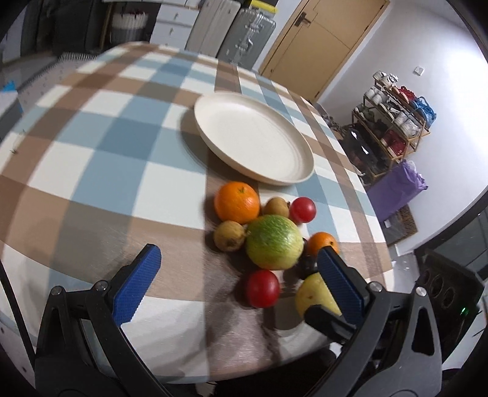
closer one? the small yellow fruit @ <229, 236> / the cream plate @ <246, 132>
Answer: The small yellow fruit
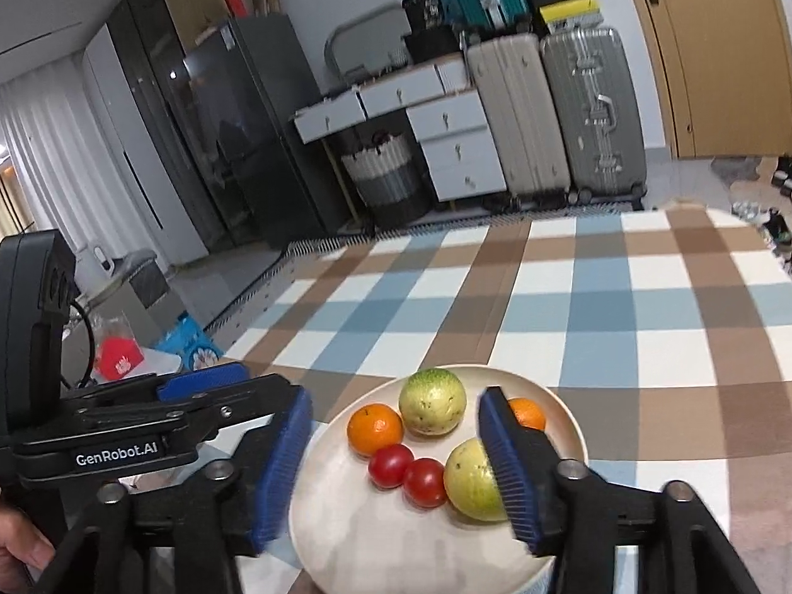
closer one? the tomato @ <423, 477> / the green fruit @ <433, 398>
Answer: The tomato
